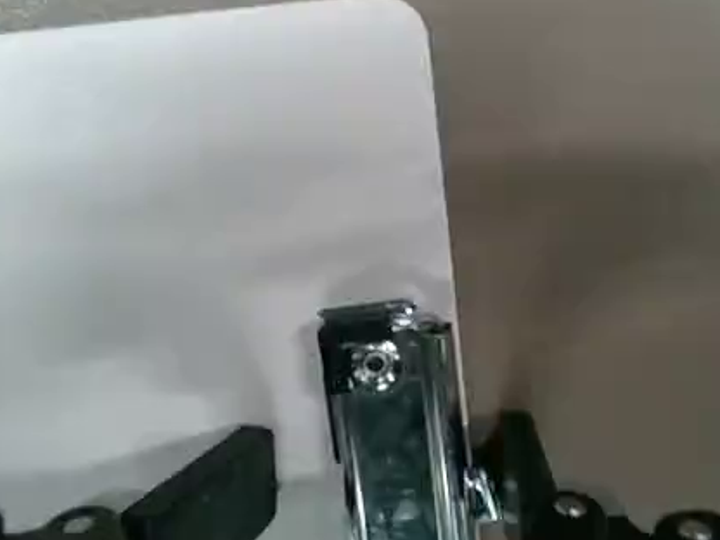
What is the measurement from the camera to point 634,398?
149 mm

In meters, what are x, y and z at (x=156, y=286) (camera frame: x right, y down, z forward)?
(-0.041, 0.003, 0.141)

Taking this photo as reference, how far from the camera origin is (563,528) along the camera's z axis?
0.099m

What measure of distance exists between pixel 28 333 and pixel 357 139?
79mm

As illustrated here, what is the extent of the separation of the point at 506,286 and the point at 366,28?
2.38 inches

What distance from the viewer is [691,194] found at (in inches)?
5.40

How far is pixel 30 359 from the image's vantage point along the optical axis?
146 mm

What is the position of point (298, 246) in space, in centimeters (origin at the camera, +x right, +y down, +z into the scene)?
(-1.2, -0.5, 13.7)

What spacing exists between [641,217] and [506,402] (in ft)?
0.165

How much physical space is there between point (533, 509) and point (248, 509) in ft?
0.183

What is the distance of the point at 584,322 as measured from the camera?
14.4cm

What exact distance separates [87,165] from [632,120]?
0.111 meters

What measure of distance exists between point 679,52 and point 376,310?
82 millimetres

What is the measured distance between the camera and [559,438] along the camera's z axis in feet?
0.496

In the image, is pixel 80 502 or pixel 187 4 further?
pixel 80 502

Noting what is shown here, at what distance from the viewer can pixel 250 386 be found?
145 mm

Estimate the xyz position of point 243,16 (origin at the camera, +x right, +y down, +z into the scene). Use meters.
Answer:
(-0.022, -0.049, 0.128)

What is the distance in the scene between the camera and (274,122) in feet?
0.430

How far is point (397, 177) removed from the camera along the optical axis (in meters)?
0.135
